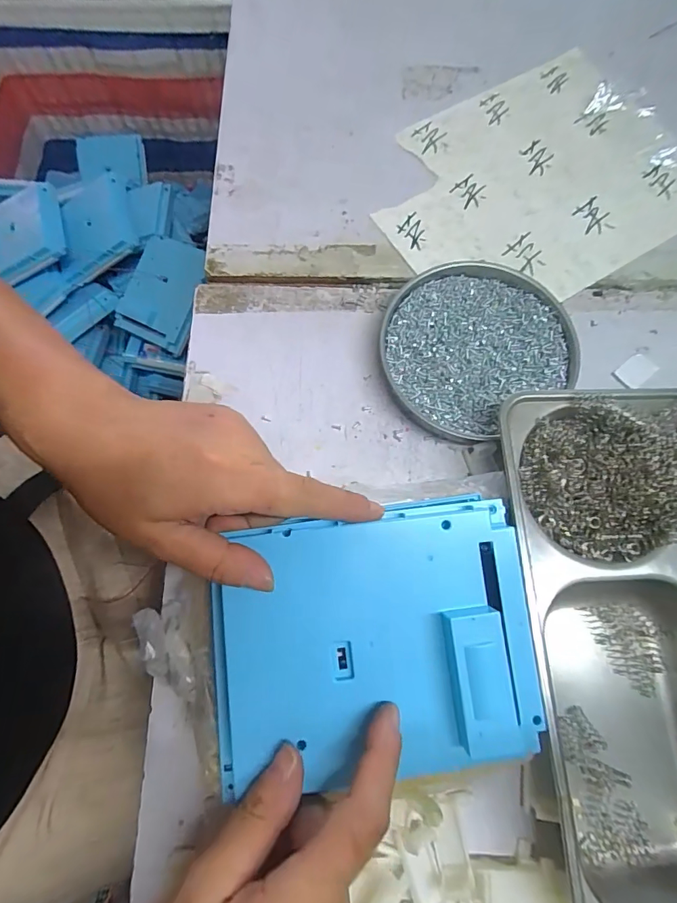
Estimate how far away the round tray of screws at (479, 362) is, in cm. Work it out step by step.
Endpoints: (378, 352), (580, 352)
True size ≈ 14.7 cm
Size in the image = 580 - 378 = 202 px
Focal length ≈ 450 px
Depth = focal length × true size / size in the image = 450 × 14.7 / 202 = 32.7 cm
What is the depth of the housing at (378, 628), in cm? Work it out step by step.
Endpoints: (214, 674), (530, 624)
True size ≈ 15.6 cm
Size in the image = √((530 - 214)² + (674 - 624)²) = 320 px
Depth = focal length × true size / size in the image = 450 × 15.6 / 320 = 21.9 cm
